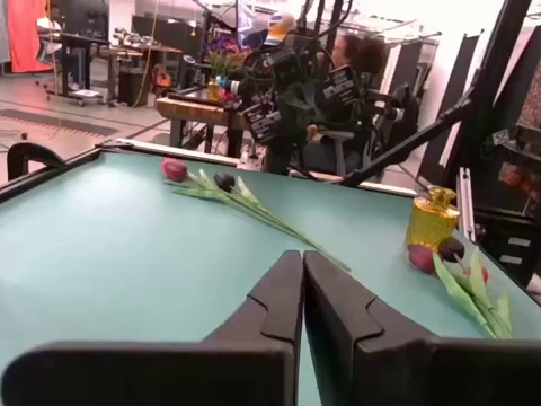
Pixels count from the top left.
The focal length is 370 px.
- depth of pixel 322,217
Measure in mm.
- About 635mm.
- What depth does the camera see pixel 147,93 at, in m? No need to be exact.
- It's about 5.10m away.
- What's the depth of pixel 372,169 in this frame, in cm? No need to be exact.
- 74cm from the camera.
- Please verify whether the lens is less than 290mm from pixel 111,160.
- no
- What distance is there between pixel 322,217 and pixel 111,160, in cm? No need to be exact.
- roughly 43cm
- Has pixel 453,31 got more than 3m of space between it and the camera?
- yes
